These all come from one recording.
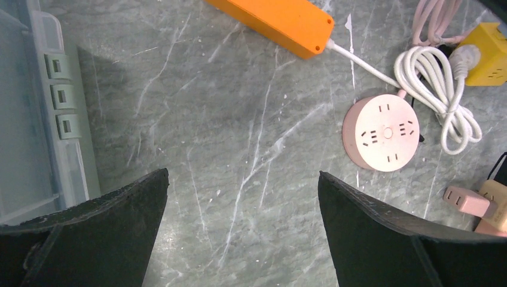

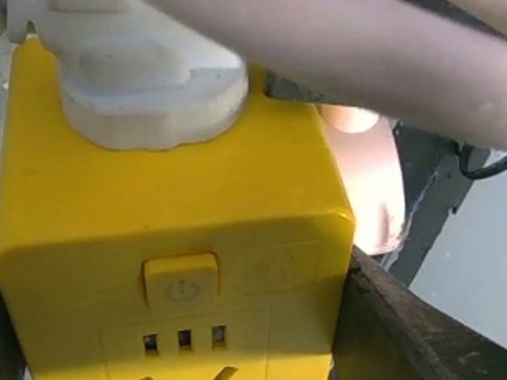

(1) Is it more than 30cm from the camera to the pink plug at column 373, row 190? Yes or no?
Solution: No
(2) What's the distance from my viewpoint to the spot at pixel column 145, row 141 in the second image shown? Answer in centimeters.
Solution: 11.4cm
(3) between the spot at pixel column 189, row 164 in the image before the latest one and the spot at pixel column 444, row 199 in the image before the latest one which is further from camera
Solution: The spot at pixel column 444, row 199 in the image before the latest one
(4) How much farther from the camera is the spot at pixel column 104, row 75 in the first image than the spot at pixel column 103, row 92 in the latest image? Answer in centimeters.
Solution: 16.6cm
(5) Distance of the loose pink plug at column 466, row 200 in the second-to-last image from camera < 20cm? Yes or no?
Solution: No
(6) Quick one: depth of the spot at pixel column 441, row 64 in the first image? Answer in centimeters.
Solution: 34.9cm
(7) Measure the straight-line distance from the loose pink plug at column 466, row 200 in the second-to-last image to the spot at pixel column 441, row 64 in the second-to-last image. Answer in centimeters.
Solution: 19.1cm
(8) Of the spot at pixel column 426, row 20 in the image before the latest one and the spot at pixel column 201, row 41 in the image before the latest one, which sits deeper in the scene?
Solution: The spot at pixel column 426, row 20 in the image before the latest one
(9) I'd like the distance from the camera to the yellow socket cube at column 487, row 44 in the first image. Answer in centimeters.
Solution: 32.7cm
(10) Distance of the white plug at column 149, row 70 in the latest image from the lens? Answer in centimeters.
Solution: 10.6cm
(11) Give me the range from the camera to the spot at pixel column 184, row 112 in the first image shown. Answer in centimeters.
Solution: 29.7cm
